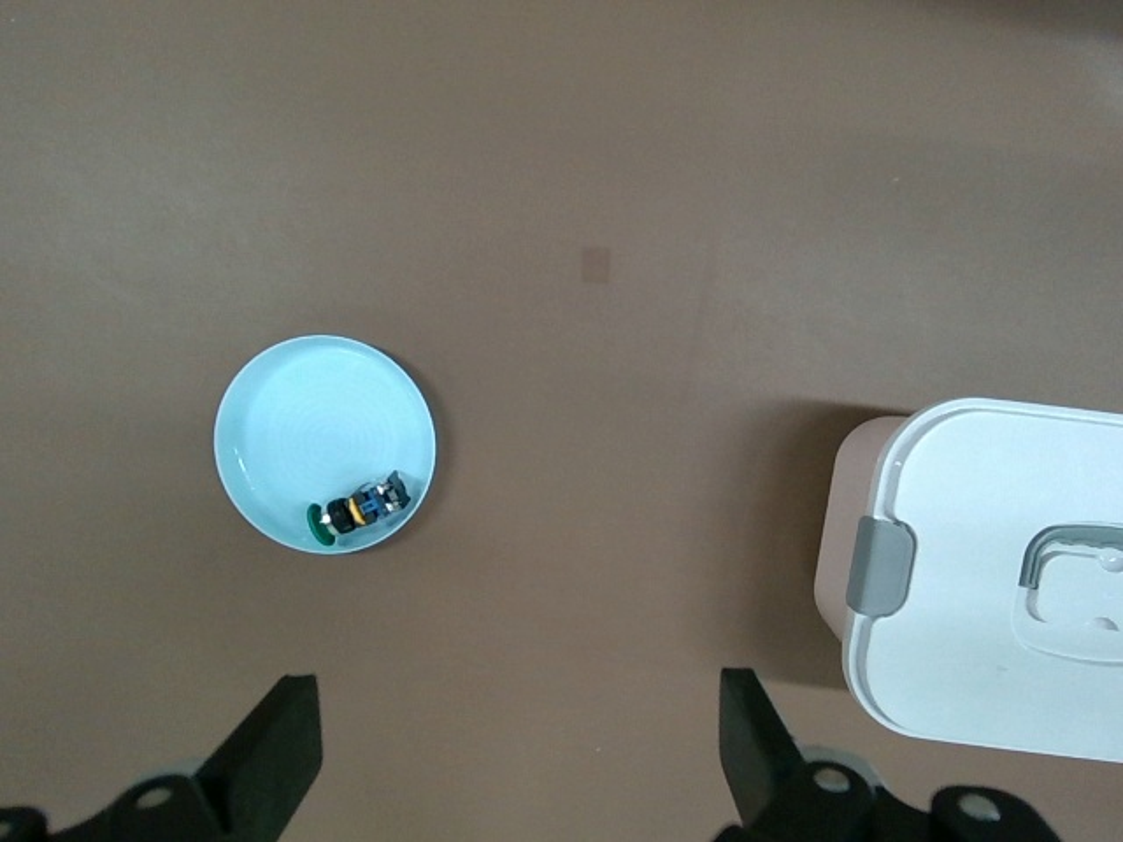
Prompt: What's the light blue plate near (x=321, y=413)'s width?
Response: I'd estimate 18.3 cm.

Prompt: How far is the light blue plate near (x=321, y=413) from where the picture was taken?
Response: Close to 57.9 cm.

